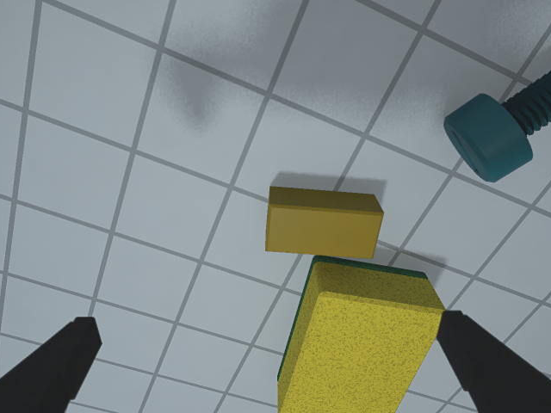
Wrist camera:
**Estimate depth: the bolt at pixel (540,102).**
About 16.4 centimeters.

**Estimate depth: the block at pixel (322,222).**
About 19.2 centimeters.

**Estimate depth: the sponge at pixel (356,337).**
About 21.2 centimeters.

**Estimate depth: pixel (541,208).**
About 21.7 centimeters.

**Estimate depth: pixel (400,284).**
About 21.8 centimeters.

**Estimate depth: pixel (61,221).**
About 21.8 centimeters.

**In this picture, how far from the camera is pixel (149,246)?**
About 22.6 centimeters.

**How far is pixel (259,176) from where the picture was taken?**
About 20.6 centimeters.

